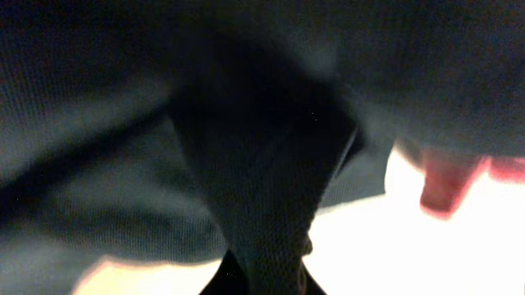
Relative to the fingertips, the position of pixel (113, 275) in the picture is lower.
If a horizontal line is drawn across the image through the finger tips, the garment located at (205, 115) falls above it.
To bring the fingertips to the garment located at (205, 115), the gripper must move 2.1 centimeters left, 3.9 centimeters up and 2.8 centimeters forward.
